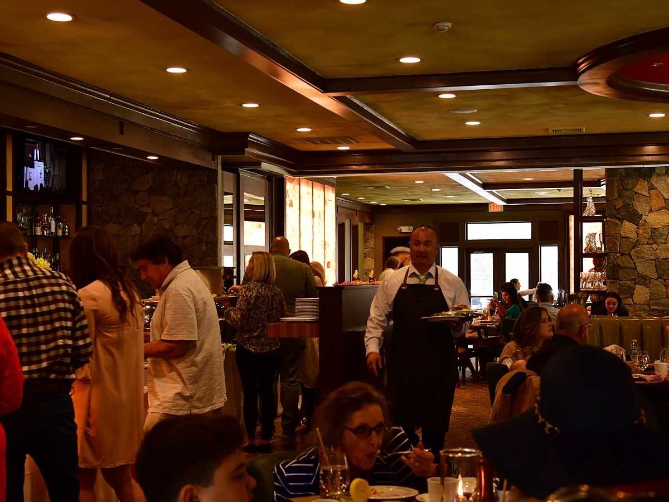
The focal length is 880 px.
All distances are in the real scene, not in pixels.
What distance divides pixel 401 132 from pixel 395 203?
11659 mm

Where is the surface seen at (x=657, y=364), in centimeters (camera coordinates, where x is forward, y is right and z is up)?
(574, 211, -74)

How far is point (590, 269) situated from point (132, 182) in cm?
661

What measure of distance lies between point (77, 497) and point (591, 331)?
5.57m

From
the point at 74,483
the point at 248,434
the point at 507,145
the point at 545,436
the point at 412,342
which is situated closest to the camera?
the point at 545,436

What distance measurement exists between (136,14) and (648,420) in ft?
15.3

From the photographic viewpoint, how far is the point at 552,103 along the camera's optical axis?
27.8 ft

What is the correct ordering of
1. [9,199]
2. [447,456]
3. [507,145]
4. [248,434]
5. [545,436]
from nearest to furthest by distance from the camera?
[545,436] → [447,456] → [248,434] → [9,199] → [507,145]

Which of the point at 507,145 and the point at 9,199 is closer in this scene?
the point at 9,199

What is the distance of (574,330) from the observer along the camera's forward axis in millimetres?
4688

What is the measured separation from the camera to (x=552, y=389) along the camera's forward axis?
129 cm

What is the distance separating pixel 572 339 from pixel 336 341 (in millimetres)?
2204

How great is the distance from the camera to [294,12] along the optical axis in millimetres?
5555

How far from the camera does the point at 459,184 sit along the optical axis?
1619 cm

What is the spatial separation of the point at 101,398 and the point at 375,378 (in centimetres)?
271

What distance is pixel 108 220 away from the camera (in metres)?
10.9

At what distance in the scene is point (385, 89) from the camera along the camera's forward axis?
742 cm

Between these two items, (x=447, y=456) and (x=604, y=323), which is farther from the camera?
(x=604, y=323)

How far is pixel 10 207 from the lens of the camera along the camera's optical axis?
8990mm

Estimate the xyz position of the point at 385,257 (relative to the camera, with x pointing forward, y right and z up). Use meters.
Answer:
(22.94, 1.34, -0.17)

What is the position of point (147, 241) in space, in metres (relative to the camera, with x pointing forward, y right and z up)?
(4.32, -0.92, 0.05)

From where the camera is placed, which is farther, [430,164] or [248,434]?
[430,164]

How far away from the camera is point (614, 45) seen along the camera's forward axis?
6310mm
